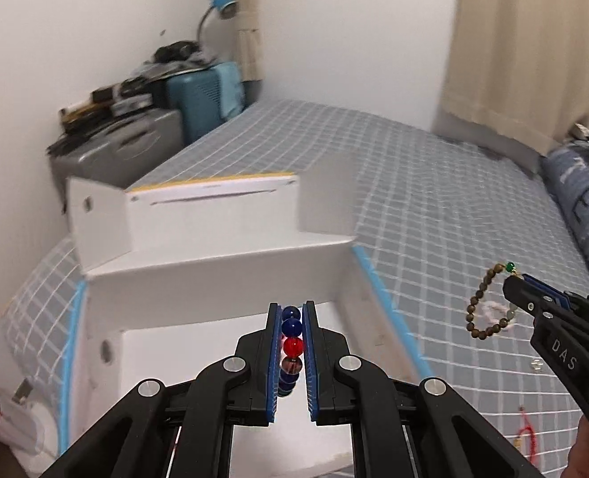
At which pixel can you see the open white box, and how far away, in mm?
(221, 266), 299 mm

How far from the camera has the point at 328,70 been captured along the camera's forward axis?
1052mm

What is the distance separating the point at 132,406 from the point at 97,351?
0.912 ft

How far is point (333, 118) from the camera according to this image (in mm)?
1050

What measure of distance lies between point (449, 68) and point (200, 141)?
3.274 ft

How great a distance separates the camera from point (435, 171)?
33.61 inches

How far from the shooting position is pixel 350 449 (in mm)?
241

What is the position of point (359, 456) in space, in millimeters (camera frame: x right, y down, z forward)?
(15, 47, 45)

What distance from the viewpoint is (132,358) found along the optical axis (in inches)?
11.67

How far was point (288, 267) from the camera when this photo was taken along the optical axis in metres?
0.33

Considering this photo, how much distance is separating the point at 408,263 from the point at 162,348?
44.7 centimetres

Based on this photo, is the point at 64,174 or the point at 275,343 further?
the point at 64,174

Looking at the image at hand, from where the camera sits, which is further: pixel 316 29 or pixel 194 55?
pixel 316 29

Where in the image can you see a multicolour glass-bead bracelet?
(292, 347)

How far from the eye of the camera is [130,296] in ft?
0.94

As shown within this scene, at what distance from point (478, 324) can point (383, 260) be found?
21.9cm

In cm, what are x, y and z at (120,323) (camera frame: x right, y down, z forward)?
(-24.0, 11.5, 31.1)

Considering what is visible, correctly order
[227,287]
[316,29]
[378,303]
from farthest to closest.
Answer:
[316,29]
[227,287]
[378,303]

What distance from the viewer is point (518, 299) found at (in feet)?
0.46
